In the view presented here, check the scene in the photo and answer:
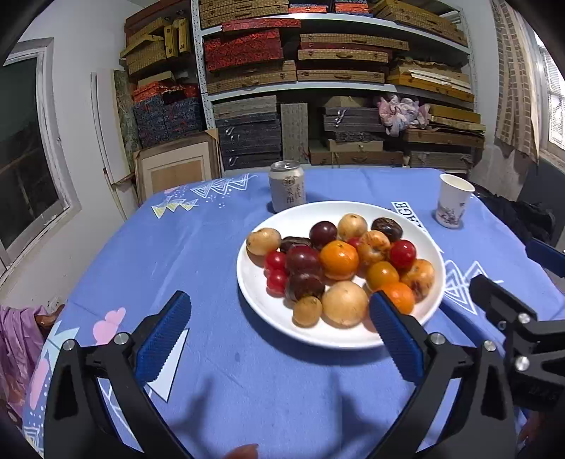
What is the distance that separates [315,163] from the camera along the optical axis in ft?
4.242

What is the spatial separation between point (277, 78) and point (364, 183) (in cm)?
94.7

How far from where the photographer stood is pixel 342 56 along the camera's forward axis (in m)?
0.878

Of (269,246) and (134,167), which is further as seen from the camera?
(134,167)

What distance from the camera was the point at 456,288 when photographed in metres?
0.204

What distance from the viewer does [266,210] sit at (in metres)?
0.424

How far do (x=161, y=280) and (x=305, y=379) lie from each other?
0.241 metres

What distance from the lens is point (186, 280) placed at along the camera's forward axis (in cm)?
27.9

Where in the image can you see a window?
[25, 148]

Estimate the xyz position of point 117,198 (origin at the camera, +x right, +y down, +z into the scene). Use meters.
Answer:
(-1.082, -0.229, 1.150)

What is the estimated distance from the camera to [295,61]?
0.969 metres

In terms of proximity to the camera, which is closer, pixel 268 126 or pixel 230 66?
pixel 230 66

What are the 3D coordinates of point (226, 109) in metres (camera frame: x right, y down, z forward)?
(-0.319, -0.753, 1.149)

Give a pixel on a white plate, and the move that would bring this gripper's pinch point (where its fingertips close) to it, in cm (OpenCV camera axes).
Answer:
(254, 278), offset (-2.8, 1.8, 11.4)

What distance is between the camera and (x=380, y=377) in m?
0.147

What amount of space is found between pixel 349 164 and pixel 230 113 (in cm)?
79.7

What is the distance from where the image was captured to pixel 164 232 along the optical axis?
39.1cm

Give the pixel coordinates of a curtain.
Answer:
(515,88)

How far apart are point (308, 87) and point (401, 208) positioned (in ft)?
3.332
